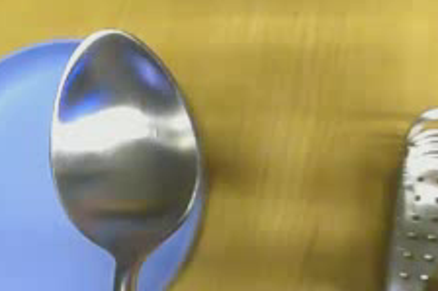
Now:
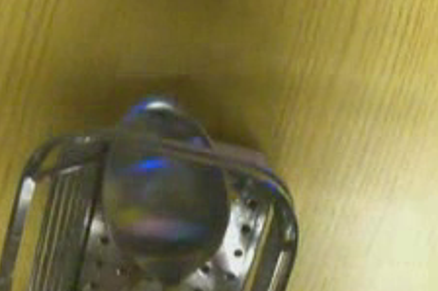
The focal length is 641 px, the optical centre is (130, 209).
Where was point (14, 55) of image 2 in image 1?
[313, 133]
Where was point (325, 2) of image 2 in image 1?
out of view
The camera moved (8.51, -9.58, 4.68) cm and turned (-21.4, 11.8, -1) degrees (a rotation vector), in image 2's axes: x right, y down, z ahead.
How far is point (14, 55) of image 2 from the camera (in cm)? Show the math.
In image 1: (313, 133)
Lens distortion: too large to triangulate
Depth by eye ~ 27.1 cm
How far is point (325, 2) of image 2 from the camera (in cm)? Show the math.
In image 1: out of view, so can't triangulate
Depth by eye ~ 23.8 cm
